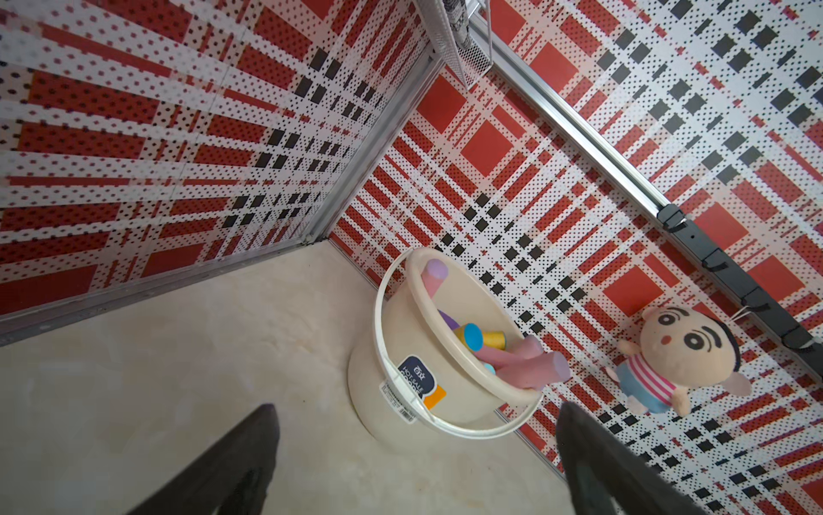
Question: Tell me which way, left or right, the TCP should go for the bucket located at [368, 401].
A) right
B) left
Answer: B

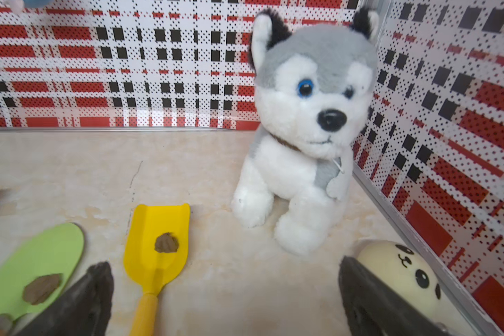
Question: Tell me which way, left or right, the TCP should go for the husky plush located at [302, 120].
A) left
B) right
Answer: B

